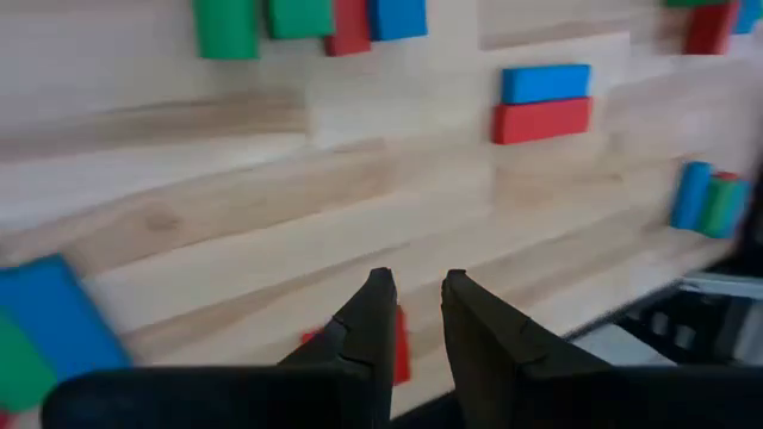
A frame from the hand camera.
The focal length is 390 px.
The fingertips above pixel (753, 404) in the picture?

Yes.

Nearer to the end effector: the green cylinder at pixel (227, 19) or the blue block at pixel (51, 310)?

Closest is the green cylinder.

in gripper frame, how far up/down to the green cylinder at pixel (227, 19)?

It's 82 mm up.

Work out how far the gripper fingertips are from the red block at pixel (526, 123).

It measures 226 mm.

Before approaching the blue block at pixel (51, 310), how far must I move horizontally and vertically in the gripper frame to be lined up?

The gripper should go 189 mm left and 61 mm down.

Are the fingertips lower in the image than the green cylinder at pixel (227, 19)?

Yes.

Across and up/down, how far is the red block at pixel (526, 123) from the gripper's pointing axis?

The alignment correction needed for the red block at pixel (526, 123) in gripper coordinates is 96 mm right and 23 mm up.

